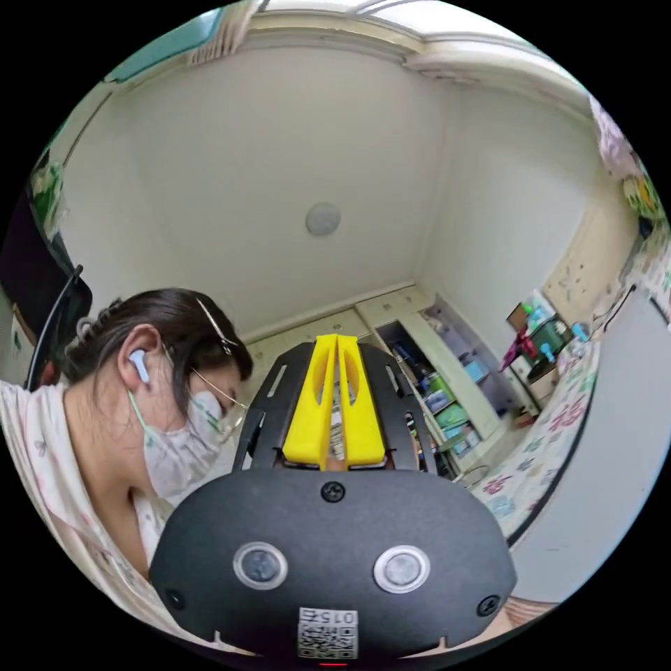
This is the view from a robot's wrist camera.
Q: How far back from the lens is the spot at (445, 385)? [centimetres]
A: 328.0 cm
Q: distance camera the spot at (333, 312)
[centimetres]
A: 429.0 cm
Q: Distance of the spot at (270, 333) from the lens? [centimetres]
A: 405.9 cm
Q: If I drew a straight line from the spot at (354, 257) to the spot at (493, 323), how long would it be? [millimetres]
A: 2762 mm
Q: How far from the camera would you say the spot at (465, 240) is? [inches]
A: 104.8 in
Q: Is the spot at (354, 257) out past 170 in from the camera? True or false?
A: False
